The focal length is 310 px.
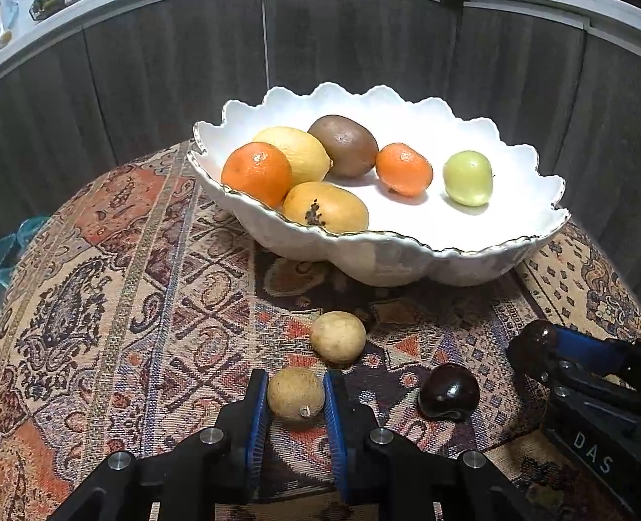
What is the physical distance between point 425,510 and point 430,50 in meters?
0.831

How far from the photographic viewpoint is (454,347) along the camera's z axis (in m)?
0.155

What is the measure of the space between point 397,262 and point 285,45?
0.648m

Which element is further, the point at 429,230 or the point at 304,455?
the point at 429,230

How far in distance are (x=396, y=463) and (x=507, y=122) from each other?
2.130 ft

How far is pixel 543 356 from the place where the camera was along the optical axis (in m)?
0.119

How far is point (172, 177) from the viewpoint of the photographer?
11.29 inches

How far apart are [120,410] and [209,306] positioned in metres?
0.079

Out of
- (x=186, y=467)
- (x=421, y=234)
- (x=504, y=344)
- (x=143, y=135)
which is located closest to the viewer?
(x=186, y=467)

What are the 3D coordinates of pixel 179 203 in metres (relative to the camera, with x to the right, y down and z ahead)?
(-0.122, -0.053, 0.249)

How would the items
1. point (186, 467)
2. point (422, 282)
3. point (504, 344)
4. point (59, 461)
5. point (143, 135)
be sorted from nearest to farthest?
point (186, 467) → point (59, 461) → point (504, 344) → point (422, 282) → point (143, 135)

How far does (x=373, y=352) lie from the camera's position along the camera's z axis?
15.3 centimetres

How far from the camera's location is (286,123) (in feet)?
0.972

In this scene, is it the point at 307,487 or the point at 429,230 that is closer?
the point at 307,487

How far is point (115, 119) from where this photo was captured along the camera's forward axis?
56.4cm

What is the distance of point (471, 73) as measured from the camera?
1.820ft

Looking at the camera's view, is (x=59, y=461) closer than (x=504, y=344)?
Yes

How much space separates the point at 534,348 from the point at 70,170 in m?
0.955

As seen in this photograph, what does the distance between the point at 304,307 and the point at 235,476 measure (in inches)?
4.64

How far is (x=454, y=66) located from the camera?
608mm

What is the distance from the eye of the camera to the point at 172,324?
15.8 cm

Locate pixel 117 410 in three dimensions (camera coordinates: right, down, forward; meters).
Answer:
(-0.100, 0.072, 0.115)

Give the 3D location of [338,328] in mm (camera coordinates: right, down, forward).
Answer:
(8, 30, 138)
